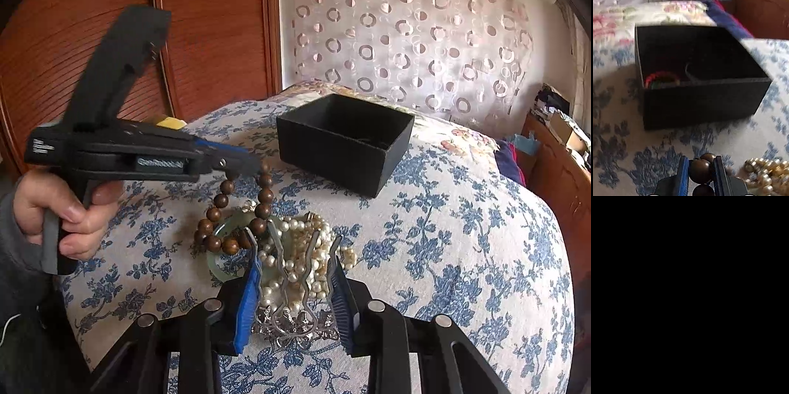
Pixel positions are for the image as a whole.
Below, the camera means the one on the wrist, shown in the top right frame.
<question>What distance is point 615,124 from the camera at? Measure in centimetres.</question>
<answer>around 18.9 centimetres</answer>
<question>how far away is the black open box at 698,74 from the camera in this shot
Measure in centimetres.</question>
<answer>around 26.1 centimetres</answer>
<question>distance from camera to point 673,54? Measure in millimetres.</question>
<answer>around 264 millimetres</answer>
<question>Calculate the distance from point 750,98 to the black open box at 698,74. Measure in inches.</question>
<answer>around 3.5 inches</answer>
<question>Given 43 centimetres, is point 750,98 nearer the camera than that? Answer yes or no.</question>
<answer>yes</answer>
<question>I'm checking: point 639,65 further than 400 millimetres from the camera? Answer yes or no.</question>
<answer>no</answer>
